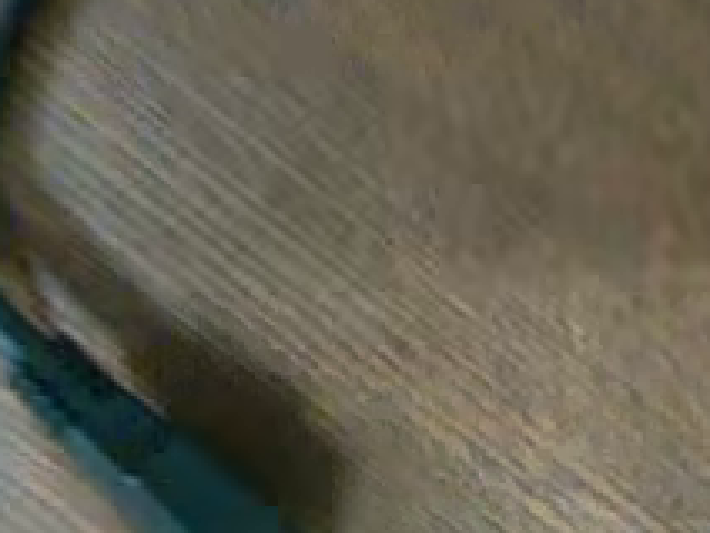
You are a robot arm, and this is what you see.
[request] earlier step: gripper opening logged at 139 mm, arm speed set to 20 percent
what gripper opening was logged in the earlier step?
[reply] it was logged at 139 mm.
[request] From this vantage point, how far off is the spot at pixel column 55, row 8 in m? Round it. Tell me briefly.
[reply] The spot at pixel column 55, row 8 is at a depth of 0.17 m.
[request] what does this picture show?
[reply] a blurry close-up of a brownish-grey, wood-like surface with a dark teal object along the lower left edge.
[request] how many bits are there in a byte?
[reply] eight bits
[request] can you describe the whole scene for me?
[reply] most of the view is a brownish-grey surface with fine diagonal lines that look like wood grain. a dark teal curved shape runs along the left edge and into the bottom left corner, with a dark shadow beside it. the whole image is quite blurry.
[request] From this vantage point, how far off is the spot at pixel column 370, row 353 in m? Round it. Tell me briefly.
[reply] The range from the camera to the spot at pixel column 370, row 353 is 0.16 m.
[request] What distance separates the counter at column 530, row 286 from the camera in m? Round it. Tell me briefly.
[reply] The camera sees the counter at column 530, row 286 at a depth of 0.15 m.
